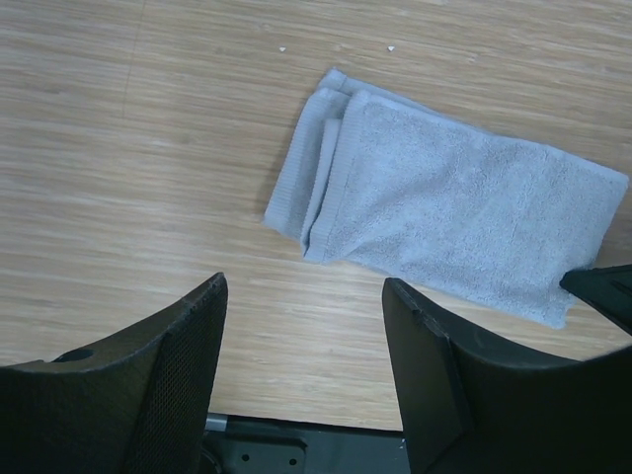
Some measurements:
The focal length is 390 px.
camera range to the surface at (452, 278) = 31.7 cm
sensor-to-surface at (304, 138) distance = 29.4 cm
distance camera to the surface at (529, 235) = 31.0 cm
distance camera to the surface at (53, 19) = 27.7 cm
sensor-to-surface at (43, 193) distance = 29.4 cm
the surface at (386, 228) depth from viewpoint = 30.3 cm
